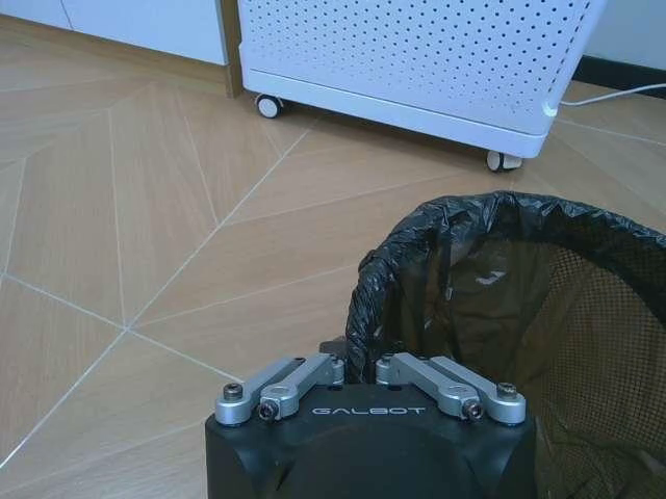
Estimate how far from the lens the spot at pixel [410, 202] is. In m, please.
0.677
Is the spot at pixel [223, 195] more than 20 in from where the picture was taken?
yes
